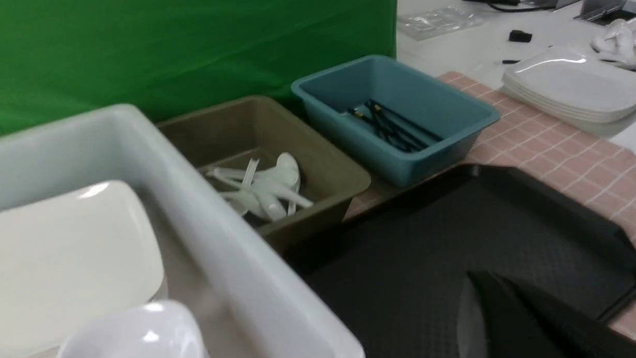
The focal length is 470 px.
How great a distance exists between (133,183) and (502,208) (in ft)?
1.764

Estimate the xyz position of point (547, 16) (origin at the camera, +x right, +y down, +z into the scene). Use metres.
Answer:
(0.635, -0.450, 1.297)

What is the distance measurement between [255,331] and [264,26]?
0.465 metres

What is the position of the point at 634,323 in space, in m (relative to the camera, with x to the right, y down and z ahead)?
(0.363, 0.166, 0.532)

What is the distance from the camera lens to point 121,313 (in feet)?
1.452

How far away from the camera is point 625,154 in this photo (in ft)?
2.625

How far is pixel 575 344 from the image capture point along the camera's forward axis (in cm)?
8.9

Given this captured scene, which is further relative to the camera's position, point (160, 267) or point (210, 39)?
point (210, 39)

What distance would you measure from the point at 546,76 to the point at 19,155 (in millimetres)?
932

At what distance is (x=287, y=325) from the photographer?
0.416 m

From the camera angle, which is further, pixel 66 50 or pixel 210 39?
pixel 210 39

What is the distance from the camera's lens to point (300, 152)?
74.5 centimetres

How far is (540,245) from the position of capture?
0.626 metres

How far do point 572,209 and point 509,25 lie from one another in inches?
29.80

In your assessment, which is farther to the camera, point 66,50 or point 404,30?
point 404,30

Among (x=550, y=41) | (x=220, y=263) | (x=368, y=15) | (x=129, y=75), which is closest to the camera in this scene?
(x=220, y=263)

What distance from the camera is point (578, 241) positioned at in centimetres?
63.0

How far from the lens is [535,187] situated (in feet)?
2.282

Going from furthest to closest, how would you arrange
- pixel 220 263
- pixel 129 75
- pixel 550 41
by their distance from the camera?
pixel 550 41 > pixel 129 75 > pixel 220 263

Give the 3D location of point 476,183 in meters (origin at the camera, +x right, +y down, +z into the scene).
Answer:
(0.246, 0.007, 0.724)

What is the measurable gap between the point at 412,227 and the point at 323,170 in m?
0.159

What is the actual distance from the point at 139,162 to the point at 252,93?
0.229 metres

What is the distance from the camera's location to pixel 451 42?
45.96 inches
